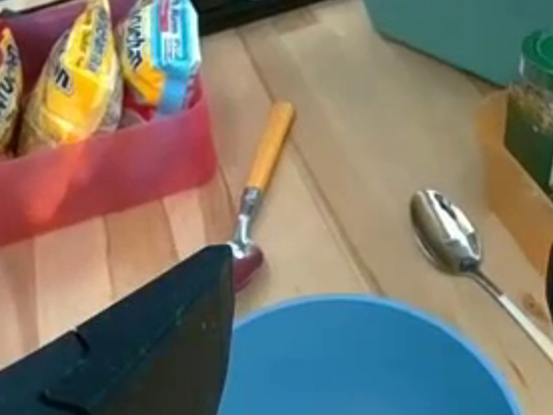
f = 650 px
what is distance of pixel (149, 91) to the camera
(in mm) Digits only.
425
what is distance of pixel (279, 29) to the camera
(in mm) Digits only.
578
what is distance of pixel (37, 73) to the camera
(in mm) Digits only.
513
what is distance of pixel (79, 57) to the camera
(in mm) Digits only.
413
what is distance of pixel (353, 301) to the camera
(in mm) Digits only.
282
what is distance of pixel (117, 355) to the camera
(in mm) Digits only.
72
